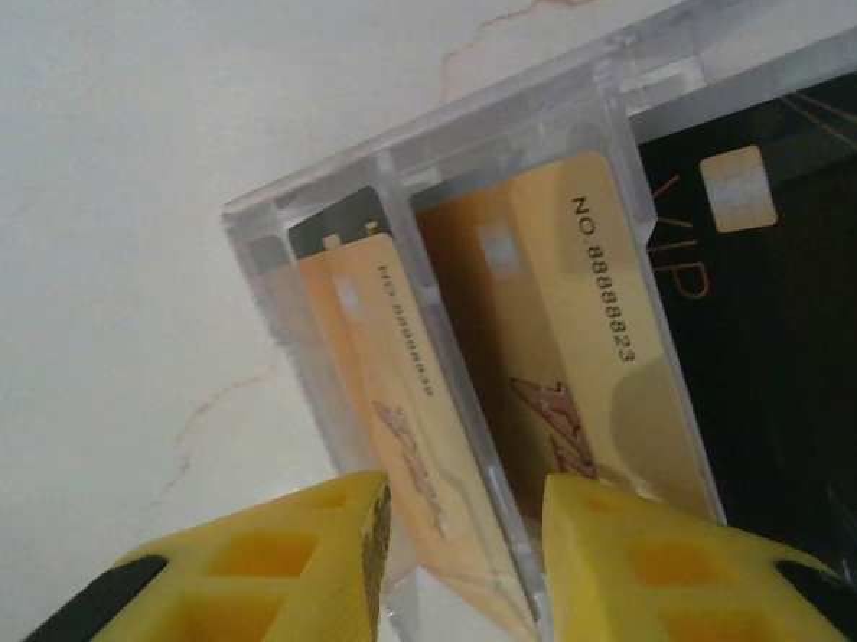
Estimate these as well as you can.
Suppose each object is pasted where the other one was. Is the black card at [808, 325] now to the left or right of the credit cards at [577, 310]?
left
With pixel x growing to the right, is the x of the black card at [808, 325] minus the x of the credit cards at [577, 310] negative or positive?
positive
